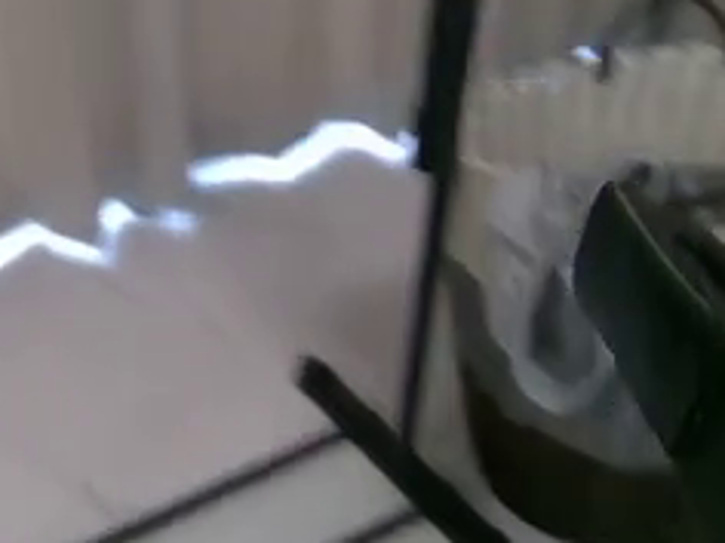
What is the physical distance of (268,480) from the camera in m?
1.233

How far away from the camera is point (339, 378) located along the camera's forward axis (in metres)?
1.337

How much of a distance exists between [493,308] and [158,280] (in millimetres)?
703

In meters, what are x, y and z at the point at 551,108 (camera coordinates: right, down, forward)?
(0.198, -0.179, 1.163)

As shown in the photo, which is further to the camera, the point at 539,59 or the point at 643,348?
the point at 539,59

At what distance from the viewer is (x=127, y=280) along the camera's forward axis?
151.7 centimetres

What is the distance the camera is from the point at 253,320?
147.3cm

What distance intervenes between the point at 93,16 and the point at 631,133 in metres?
0.736

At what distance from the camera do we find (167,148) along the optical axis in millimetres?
1578

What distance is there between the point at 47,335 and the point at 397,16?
2.661ft

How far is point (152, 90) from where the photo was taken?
1.513m

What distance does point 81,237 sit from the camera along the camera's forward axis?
1.565 meters

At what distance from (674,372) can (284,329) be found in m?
1.287

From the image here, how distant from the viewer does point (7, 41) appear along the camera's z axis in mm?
1358

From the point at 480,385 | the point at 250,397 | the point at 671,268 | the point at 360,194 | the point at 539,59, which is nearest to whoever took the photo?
the point at 671,268

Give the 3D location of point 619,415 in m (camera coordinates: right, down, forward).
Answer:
(0.234, 0.137, 1.032)

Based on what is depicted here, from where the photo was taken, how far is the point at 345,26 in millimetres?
1723

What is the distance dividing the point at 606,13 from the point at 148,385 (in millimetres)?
1231

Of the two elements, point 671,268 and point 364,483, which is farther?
point 364,483

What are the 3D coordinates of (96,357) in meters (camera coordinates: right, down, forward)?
(-0.375, 0.124, 1.377)

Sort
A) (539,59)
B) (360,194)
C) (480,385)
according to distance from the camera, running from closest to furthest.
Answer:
1. (480,385)
2. (360,194)
3. (539,59)

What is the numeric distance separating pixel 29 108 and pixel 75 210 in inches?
7.39

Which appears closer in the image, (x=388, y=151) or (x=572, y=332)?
(x=572, y=332)
